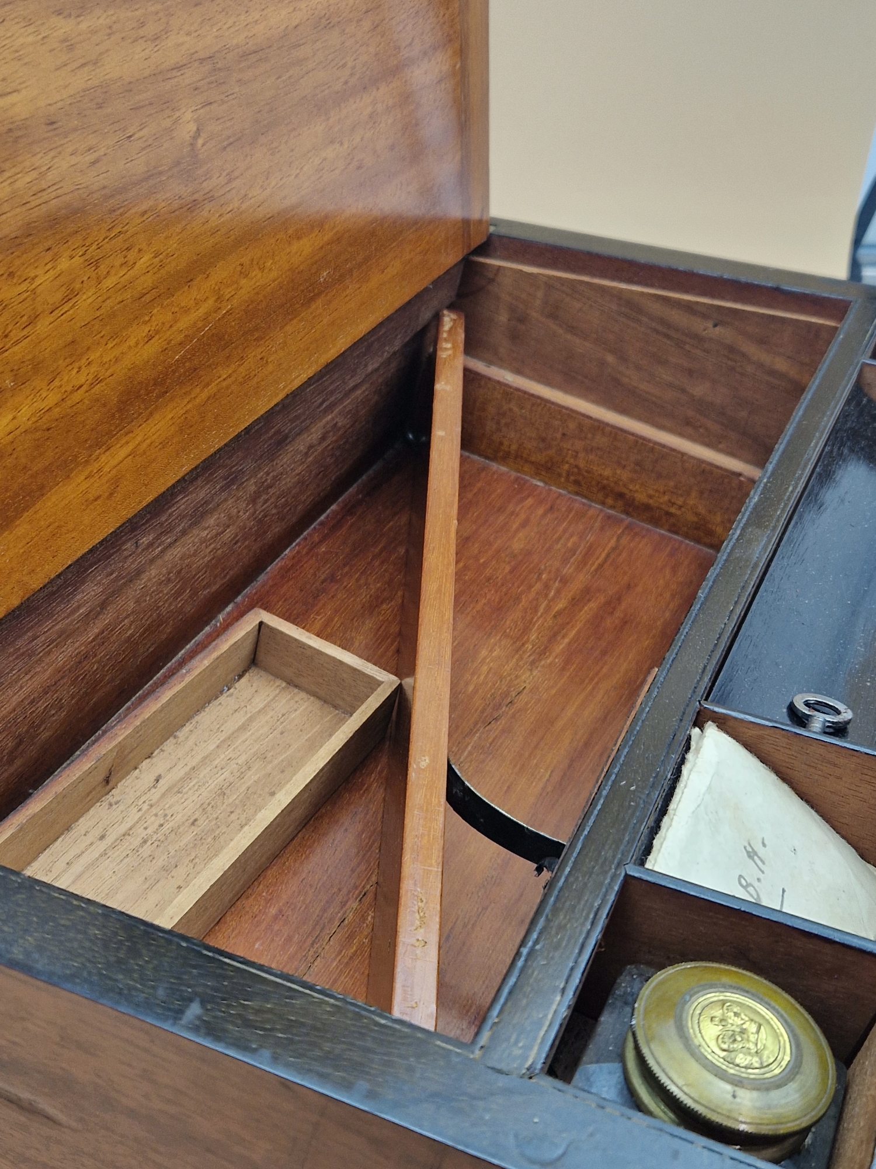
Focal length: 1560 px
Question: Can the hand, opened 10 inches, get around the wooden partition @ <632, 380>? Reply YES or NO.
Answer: YES.

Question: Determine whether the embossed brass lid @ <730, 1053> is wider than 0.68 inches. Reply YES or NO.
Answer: YES.

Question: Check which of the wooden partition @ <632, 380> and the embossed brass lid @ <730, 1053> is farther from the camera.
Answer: The wooden partition.

